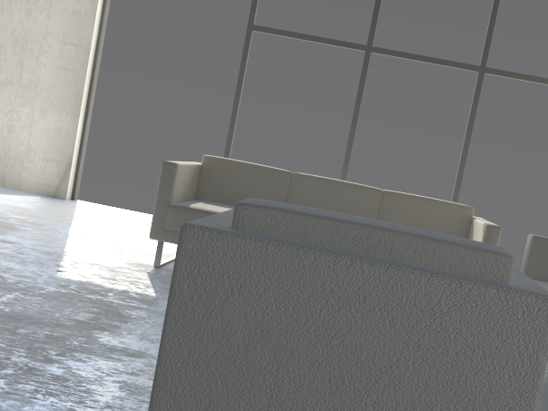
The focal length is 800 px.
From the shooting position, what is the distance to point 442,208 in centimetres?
485

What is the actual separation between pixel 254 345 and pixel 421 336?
326mm

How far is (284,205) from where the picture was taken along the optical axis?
5.49 feet

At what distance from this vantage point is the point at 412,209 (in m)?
4.87

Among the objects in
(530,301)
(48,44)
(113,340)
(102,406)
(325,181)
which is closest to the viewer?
(530,301)

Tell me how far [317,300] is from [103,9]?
235 inches

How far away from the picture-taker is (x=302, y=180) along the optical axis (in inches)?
195

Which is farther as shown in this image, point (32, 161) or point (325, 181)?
point (32, 161)

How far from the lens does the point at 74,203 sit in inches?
271

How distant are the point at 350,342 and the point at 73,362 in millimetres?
1260

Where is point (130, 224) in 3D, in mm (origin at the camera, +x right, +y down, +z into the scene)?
(-1092, 147, 6172)

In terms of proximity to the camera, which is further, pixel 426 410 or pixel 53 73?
pixel 53 73

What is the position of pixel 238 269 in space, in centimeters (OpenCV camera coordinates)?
(-7, 12, 157)

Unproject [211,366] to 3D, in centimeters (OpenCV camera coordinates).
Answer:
(-12, 32, 159)

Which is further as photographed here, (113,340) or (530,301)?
(113,340)

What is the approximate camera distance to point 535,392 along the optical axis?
4.96ft

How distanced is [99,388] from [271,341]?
3.07ft

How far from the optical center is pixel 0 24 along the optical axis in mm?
7010

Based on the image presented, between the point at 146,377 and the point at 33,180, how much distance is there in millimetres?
4901

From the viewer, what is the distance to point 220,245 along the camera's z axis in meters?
1.57

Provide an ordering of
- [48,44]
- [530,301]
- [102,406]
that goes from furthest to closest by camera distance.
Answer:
1. [48,44]
2. [102,406]
3. [530,301]

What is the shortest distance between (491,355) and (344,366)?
283mm

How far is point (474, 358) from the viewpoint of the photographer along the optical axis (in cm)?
152
